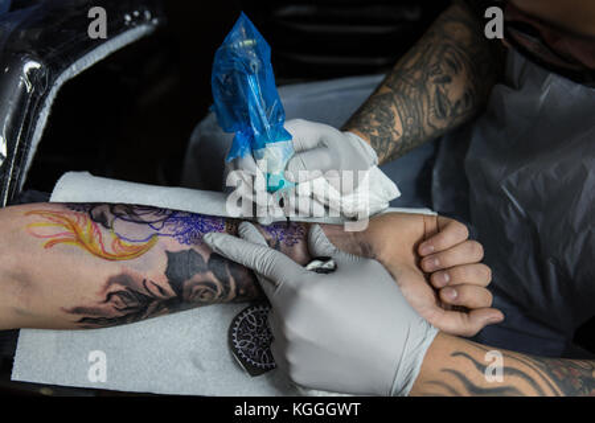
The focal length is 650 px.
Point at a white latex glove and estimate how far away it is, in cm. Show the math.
Location: (333, 317)
Endpoints: (212, 233), (415, 376)
Apparent size = √((415 − 212)² + (376 − 233)²) = 248 px
Real size ≈ 20.3 cm
Depth = focal length × real size / apparent size = 650 × 20.3 / 248 = 53.2 cm
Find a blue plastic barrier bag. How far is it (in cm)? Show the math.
Location: (251, 102)
Endpoints: (236, 23), (274, 191)
Apparent size = √((274 − 236)² + (191 − 23)²) = 172 px
Real size ≈ 14.6 cm
Depth = focal length × real size / apparent size = 650 × 14.6 / 172 = 55.2 cm
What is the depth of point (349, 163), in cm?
65.1
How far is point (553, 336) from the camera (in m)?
0.65
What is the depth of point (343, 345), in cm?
52.6
